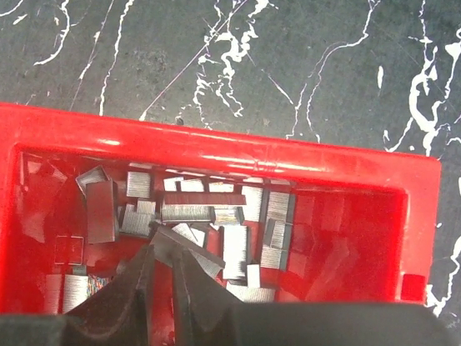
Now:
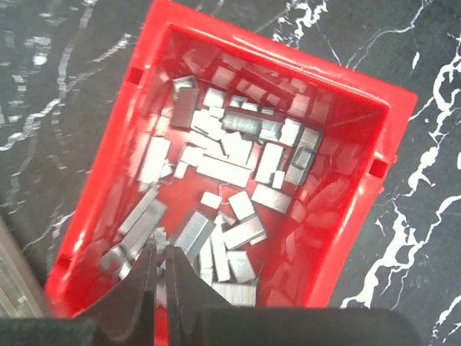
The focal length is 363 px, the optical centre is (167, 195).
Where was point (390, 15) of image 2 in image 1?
[336, 27]
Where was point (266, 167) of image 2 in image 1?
[231, 258]
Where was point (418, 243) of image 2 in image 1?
[439, 301]
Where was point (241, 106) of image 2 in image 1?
[179, 188]
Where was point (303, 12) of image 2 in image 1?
[227, 44]
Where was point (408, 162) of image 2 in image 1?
hidden
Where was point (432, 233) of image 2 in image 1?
[453, 284]
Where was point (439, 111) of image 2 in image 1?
[424, 133]
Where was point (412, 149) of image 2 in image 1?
hidden
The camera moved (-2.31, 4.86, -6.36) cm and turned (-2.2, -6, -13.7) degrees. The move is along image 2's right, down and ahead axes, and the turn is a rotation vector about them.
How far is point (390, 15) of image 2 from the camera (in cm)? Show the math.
Match in image 1: (336, 27)
Lens distortion: small
With the camera's turn undone = (336, 27) rotated by (2.2, 6, 13.7) degrees = (429, 52)
Disparity in x = 429 - 390 = 39 px
Pixels from centre = 429 - 167 = 262 px
Depth = (focal length * move right - pixels from centre * move ahead) / disparity = (363 * (-2.31) - 262 * (-6.36)) / 39 = (-838.53 - (-1666.32)) / 39 = 827.79 / 39 = 21.2 cm
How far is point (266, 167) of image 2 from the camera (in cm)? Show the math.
Match in image 1: (231, 258)
Lens distortion: small
With the camera's turn undone = (231, 258) rotated by (2.2, 6, 13.7) degrees = (255, 263)
Disparity in y = 263 - 167 = 96 px
Pixels from centre = 263 - 195 = 68 px
Depth = (focal length * move down - pixels from centre * move ahead) / disparity = (363 * 4.86 - 68 * (-6.36)) / 96 = (1764.18 - (-432.48)) / 96 = 2196.66 / 96 = 22.9 cm
